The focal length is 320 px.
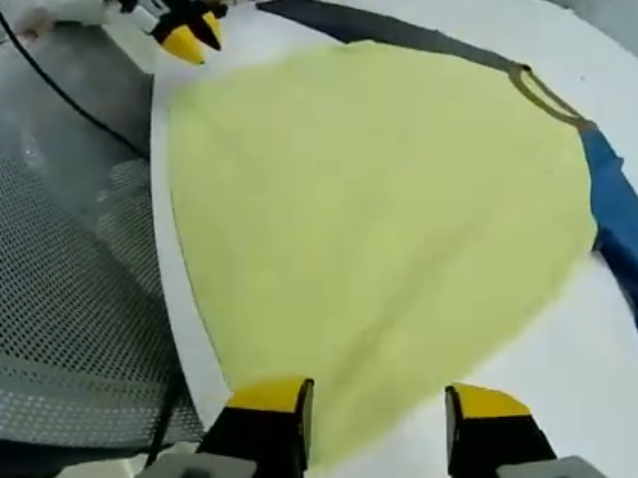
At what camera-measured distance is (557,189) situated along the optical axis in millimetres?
212

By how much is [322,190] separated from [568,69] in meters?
0.468

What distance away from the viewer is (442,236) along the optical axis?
0.199m

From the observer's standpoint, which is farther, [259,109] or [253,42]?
[253,42]

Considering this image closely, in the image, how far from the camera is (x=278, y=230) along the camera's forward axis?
211mm

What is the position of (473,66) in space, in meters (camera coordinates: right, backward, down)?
(0.181, -0.323, -0.214)

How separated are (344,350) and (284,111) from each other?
0.714 ft

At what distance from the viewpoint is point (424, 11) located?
0.444 meters

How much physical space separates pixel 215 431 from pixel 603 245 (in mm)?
267

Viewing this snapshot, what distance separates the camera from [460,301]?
0.573ft

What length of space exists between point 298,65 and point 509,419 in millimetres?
372

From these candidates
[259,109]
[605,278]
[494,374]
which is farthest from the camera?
[259,109]

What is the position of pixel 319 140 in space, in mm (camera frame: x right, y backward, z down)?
(-1, -257, -81)

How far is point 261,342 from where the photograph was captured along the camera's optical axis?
17.2 centimetres

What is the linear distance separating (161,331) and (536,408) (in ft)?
0.761

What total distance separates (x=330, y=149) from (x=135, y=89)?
10.83 inches

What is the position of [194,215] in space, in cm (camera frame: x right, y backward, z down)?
(-9.2, -22.4, -1.7)

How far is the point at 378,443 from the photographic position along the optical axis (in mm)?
138

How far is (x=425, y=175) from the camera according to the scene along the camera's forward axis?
22.9 centimetres

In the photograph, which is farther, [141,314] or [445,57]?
[445,57]

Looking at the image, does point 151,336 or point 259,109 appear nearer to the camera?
point 151,336

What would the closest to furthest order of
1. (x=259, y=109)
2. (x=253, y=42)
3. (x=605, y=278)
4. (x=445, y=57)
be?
1. (x=605, y=278)
2. (x=259, y=109)
3. (x=445, y=57)
4. (x=253, y=42)

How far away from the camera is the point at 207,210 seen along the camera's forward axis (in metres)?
0.225
